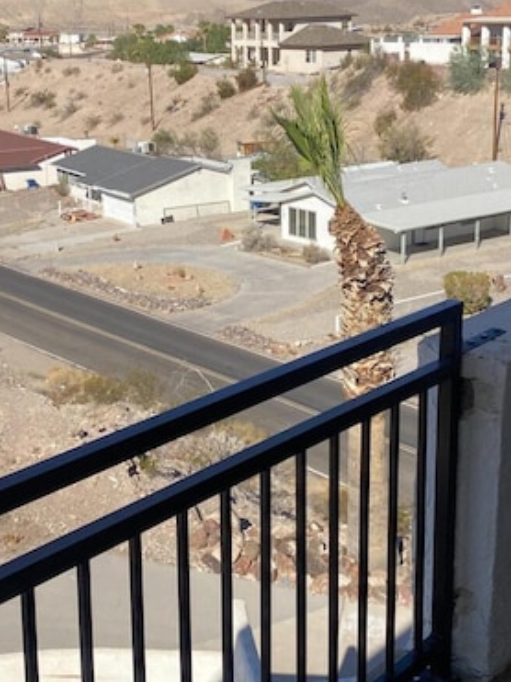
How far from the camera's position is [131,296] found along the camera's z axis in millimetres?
31302

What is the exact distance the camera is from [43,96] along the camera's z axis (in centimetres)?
5358

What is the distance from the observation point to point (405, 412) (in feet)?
55.5

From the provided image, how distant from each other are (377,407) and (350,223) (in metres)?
12.1

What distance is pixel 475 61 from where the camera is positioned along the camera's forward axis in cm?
4121

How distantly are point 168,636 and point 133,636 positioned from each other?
37.3 ft

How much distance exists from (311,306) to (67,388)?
24.0 feet

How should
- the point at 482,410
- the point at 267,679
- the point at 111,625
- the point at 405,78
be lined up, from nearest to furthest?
1. the point at 267,679
2. the point at 482,410
3. the point at 111,625
4. the point at 405,78

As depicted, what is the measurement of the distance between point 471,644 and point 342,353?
3.67 ft

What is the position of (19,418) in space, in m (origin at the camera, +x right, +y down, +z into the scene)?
(-4.94, 1.60, 22.63)

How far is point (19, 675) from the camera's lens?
847 cm

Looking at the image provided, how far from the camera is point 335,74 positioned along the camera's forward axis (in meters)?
42.3

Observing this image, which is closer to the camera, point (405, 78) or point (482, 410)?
point (482, 410)

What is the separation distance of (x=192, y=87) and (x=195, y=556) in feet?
124

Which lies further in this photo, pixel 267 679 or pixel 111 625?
pixel 111 625

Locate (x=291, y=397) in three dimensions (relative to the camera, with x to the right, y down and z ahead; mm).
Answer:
(759, 1200, 23208)

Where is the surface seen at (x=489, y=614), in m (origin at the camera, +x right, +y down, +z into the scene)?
(0.57, 0.66, 2.66)

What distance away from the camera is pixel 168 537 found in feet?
55.3

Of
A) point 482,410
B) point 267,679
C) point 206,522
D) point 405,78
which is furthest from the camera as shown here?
point 405,78

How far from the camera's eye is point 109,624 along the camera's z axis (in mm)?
11679

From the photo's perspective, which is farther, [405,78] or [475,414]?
[405,78]

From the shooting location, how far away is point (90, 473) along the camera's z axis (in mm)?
1495

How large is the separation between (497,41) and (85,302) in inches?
910
